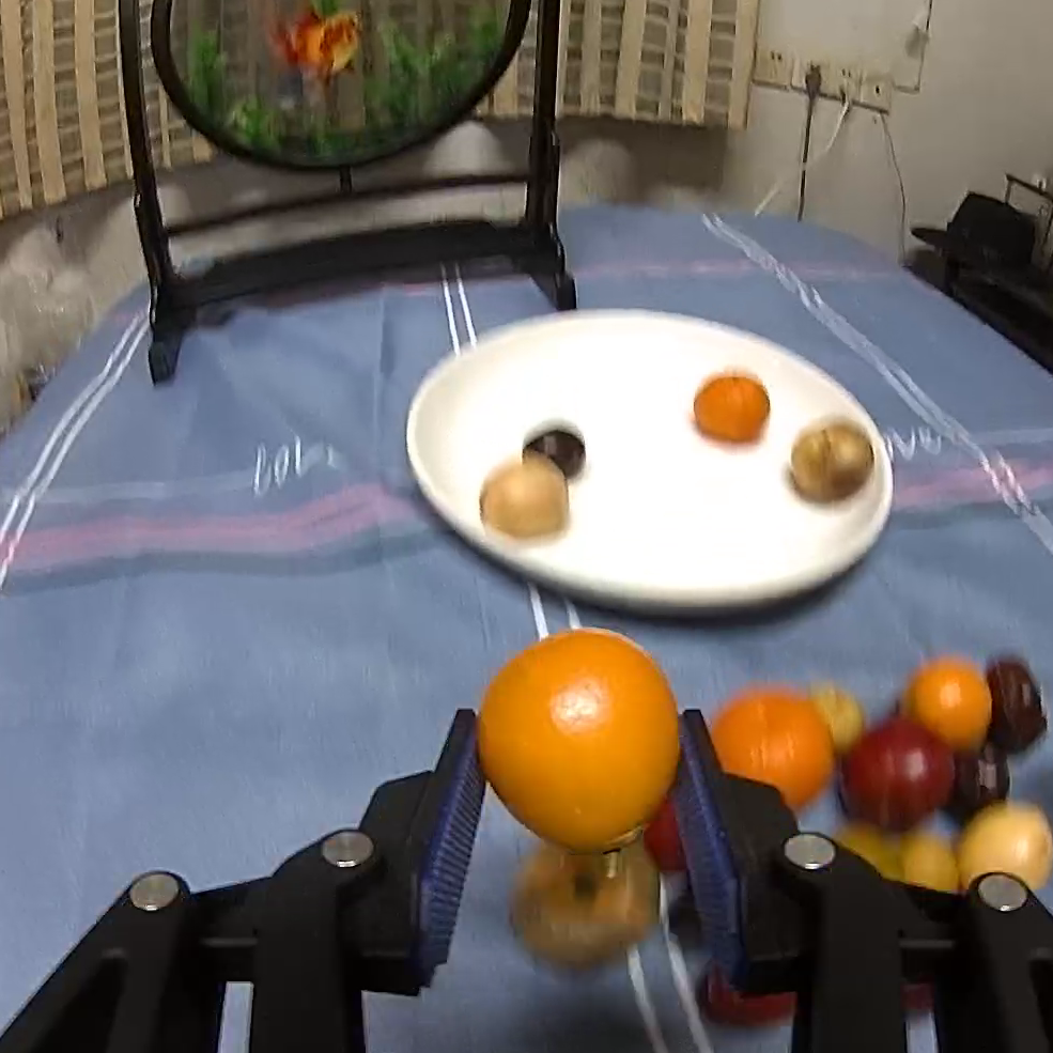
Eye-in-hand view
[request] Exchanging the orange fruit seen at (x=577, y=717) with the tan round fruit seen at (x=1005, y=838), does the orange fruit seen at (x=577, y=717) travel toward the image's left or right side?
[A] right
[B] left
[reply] [A]
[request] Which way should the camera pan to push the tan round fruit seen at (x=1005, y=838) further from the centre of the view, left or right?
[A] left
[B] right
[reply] [A]
